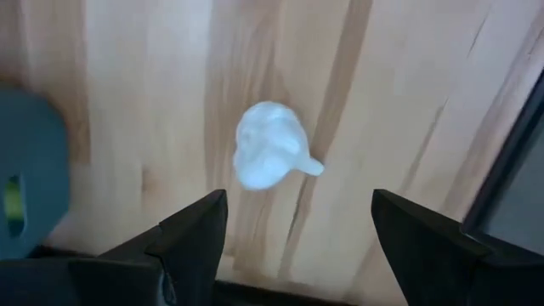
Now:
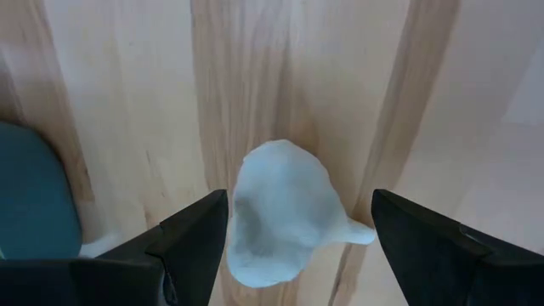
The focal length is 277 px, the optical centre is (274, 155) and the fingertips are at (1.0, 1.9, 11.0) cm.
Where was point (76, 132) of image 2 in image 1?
[87, 98]
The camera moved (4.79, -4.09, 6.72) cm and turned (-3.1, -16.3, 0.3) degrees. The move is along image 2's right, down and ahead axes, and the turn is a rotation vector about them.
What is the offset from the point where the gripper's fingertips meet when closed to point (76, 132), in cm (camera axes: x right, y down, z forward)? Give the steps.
Same point in image 1: (87, 98)
Lens distortion: small
Without the rotation = (87, 98) rotated by (3.1, 16.3, -0.3) degrees = (184, 91)
Parallax in x = 184 - 76 = 108 px
Pixels from centre = 184 - 274 = -90 px
Depth = (focal length · move right - pixels from centre · move ahead) / parallax = (277 · 4.79 - (-90) · 6.72) / 108 = (1326.83 - (-604.8)) / 108 = 1931.63 / 108 = 17.9 cm
Right of the camera ≈ -13.0 cm
Down from the camera ≈ -1.6 cm
Offset = (right, down, depth) - fingertips = (-13.0, -1.6, 17.9) - (1.0, 1.9, 11.0) = (-14.0, -3.5, 6.9) cm
Would the fingertips close on that exact spot? no
